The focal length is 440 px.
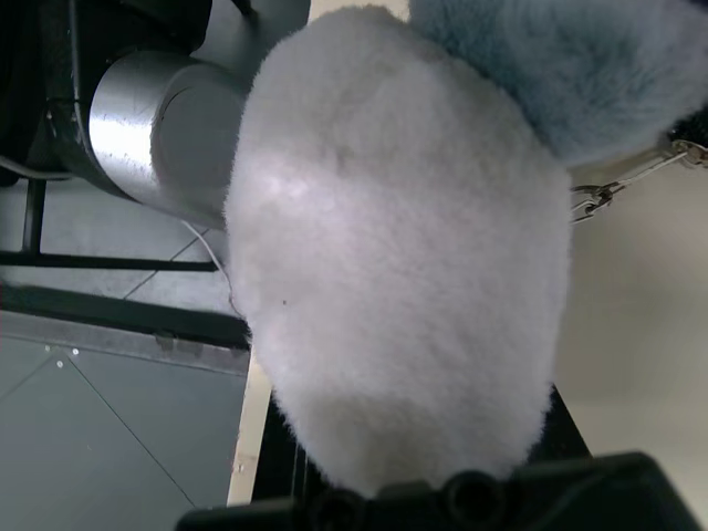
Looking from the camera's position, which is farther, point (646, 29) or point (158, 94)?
point (158, 94)

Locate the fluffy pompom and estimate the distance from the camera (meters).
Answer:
(408, 254), 0.057 meters

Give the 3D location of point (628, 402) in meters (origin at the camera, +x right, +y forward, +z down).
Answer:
(0.089, 0.137, 0.044)

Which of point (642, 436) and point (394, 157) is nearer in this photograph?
point (394, 157)

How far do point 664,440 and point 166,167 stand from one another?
24.3 cm

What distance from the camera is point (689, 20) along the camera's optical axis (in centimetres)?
4.8

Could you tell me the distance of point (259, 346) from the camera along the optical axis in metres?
0.07

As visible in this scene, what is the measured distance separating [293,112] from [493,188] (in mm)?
31

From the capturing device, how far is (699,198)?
5.18 inches

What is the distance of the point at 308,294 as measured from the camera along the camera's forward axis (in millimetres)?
64

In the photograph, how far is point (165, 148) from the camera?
227 millimetres

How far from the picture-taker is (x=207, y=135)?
9.34 inches

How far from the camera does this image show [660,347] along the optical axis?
0.445 ft

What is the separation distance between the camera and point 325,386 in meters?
0.06

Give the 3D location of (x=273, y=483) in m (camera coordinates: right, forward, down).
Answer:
(-0.012, 0.070, 0.035)

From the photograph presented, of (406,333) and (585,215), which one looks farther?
(585,215)

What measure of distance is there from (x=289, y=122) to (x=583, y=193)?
0.10 metres
